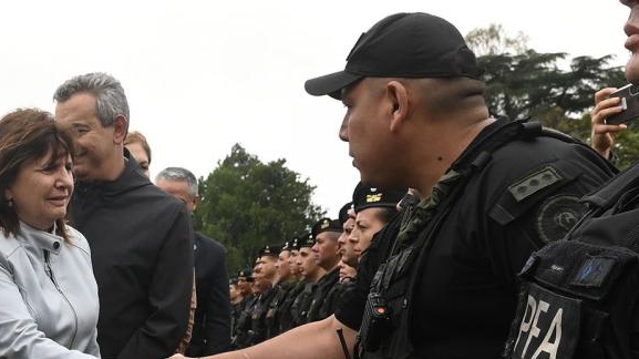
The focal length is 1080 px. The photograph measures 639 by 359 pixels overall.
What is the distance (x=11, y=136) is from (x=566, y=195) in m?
1.94

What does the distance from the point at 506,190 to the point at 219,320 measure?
458cm

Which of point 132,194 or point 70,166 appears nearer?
point 70,166

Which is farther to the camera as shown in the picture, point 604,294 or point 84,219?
point 84,219

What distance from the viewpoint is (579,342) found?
171cm

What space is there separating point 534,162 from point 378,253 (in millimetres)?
744

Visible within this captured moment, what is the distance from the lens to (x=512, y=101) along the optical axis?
188 feet

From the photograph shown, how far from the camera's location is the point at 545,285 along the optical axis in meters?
1.84

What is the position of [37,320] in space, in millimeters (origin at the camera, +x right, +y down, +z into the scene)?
(-919, 458, 3442)

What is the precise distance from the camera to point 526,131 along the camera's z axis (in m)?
2.80

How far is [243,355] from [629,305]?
204cm

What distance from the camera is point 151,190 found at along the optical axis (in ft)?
15.1

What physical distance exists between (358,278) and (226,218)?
73826 mm

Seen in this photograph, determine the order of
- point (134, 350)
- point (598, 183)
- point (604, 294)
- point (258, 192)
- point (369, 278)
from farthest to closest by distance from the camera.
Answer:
point (258, 192), point (134, 350), point (369, 278), point (598, 183), point (604, 294)

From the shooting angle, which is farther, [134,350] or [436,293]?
[134,350]

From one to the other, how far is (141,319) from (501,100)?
53.7 meters

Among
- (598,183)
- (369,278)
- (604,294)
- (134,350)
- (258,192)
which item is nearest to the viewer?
(604,294)

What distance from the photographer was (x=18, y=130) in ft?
11.9

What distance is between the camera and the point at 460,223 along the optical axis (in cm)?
268

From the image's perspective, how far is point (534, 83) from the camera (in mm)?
57461

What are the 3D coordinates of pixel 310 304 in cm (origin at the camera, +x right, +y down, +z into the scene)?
(-8, 118, 1022)

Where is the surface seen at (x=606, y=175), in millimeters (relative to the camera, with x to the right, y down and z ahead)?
(690, -7, 2667)

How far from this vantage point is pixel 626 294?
65.8 inches
